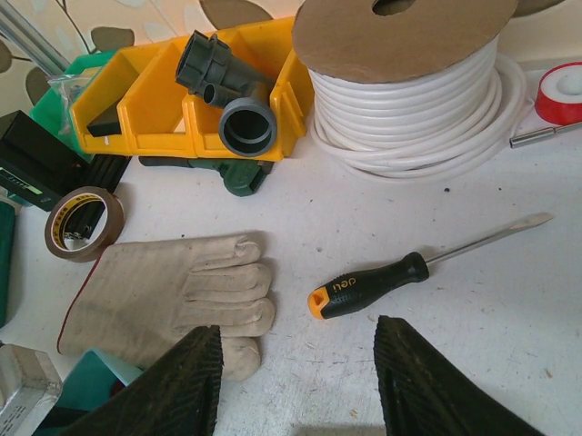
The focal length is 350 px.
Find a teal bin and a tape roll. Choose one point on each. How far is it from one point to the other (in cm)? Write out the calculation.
Teal bin: at (47, 113), depth ≈ 58.7 cm
Tape roll: at (84, 195), depth ≈ 46.4 cm
Difference across the image ≈ 19.8 cm
Depth difference = 58.7 - 46.4 = 12.3 cm
Straight-line distance = √(difference across the image² + depth difference²) = √(19.8² + 12.3²) = 23.3 cm
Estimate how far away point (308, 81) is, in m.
0.407
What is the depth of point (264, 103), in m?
0.350
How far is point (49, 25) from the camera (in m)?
0.587
